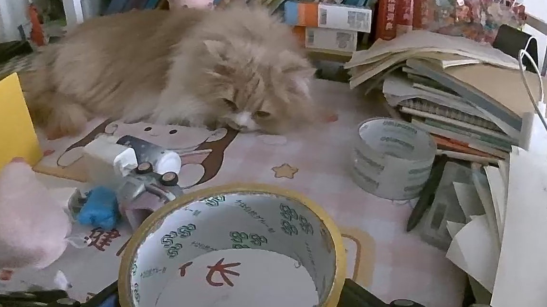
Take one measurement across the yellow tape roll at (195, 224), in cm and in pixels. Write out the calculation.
True size ~ 7.5 cm
Edges: (118, 283), (343, 283)
Apparent size = 343 - 118 = 225 px
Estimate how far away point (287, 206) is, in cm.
14.3
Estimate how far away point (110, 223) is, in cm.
29.0
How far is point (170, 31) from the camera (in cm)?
47.3
